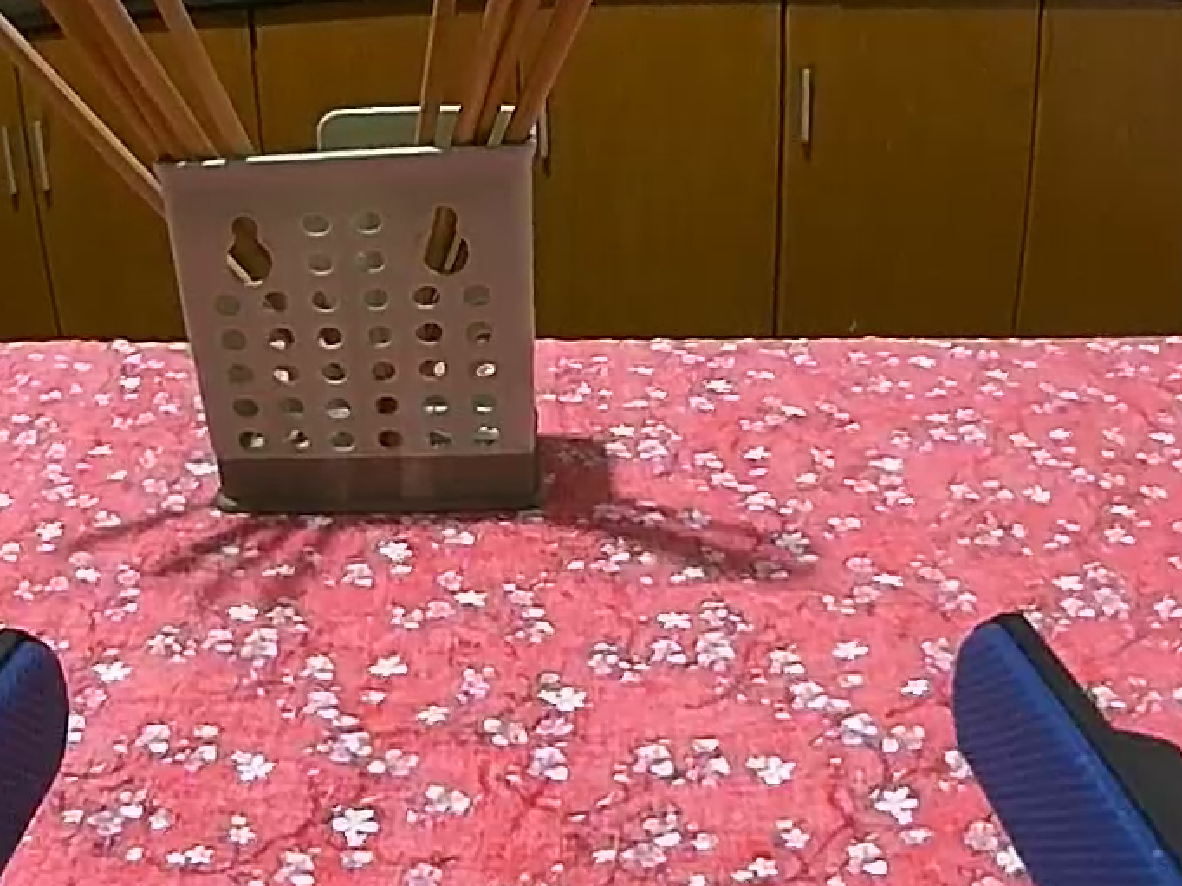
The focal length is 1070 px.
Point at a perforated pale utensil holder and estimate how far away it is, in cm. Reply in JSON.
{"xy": [356, 299], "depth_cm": 37.6}
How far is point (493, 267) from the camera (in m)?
0.372
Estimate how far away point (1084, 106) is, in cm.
147.8
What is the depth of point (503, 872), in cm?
24.6
